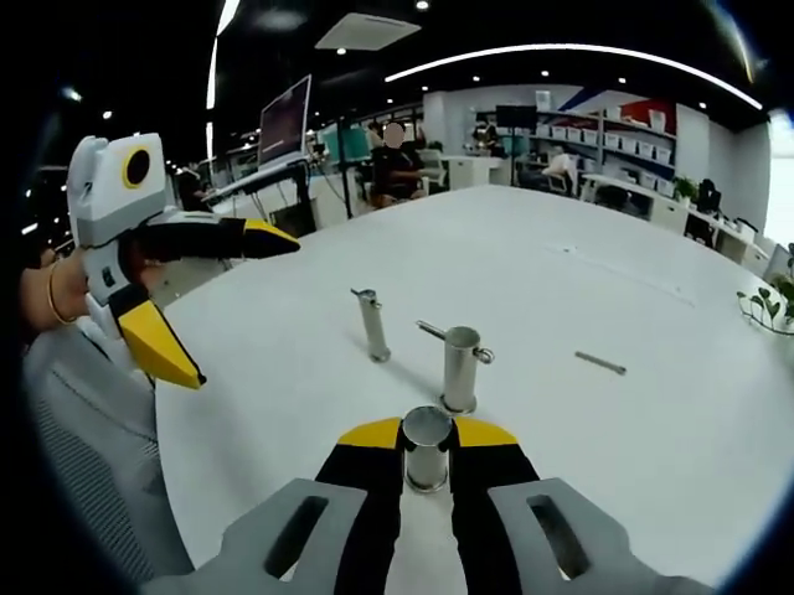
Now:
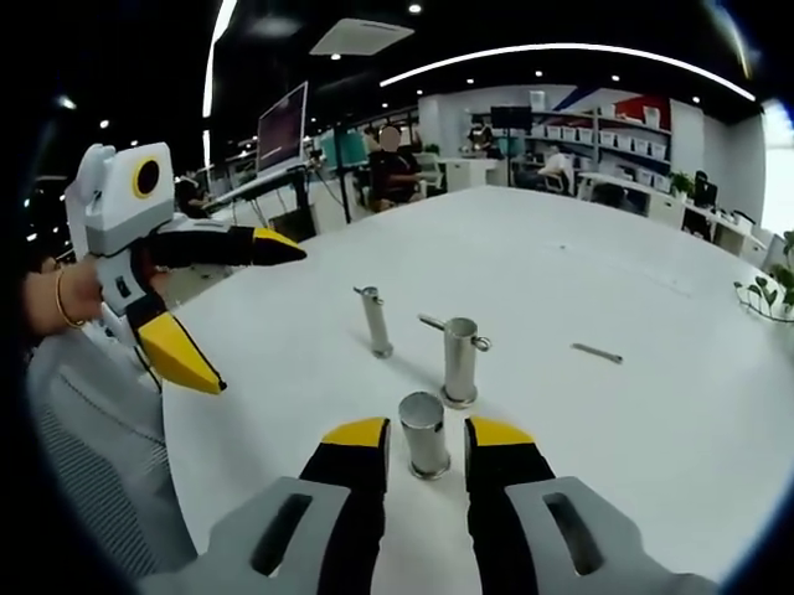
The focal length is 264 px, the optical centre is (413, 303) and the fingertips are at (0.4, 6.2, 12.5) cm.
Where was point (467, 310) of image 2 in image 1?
[468, 314]
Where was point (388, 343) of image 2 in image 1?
[386, 348]
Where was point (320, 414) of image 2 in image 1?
[316, 416]
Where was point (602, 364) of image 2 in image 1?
[604, 374]
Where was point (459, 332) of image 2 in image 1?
[461, 343]
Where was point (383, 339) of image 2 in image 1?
[381, 343]
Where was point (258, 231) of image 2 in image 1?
[250, 222]
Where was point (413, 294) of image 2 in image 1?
[413, 296]
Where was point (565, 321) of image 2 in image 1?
[566, 328]
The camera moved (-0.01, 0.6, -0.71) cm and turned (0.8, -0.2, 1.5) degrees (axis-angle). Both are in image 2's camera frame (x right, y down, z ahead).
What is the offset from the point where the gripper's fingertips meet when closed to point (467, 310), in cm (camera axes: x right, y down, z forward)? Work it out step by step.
Match in image 1: (468, 314)
Lens distortion: small
With the camera's turn undone = (468, 314) rotated by (-0.8, 0.2, -1.5) degrees = (469, 316)
Parallax in y = 316 - 310 = 6 px, too small to triangulate
Depth by eye ~ 27.2 cm
Right of the camera = (x - centre x) * depth / focal length = (467 - 413) * 27.2 / 264 = 5.6 cm
Down from the camera = (y - centre y) * depth / focal length = (310 - 303) * 27.2 / 264 = 0.7 cm
From the fingertips = (right, down, depth) - fingertips = (5.6, 0.7, 27.2) - (0.4, 6.2, 12.5) = (5.2, -5.5, 14.7) cm
Is that point where the fingertips would close? no
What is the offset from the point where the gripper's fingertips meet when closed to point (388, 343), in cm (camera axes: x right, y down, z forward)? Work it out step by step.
Match in image 1: (386, 348)
Lens distortion: small
With the camera's turn undone = (386, 348) rotated by (-0.8, 0.2, -1.5) degrees = (388, 352)
Parallax in y = 352 - 343 = 9 px, too small to triangulate
Depth by eye ~ 22.2 cm
Right of the camera = (x - centre x) * depth / focal length = (388 - 413) * 22.2 / 264 = -2.1 cm
Down from the camera = (y - centre y) * depth / focal length = (343 - 303) * 22.2 / 264 = 3.4 cm
From the fingertips = (right, down, depth) - fingertips = (-2.1, 3.4, 22.2) - (0.4, 6.2, 12.5) = (-2.5, -2.8, 9.7) cm
Is that point where the fingertips would close? no
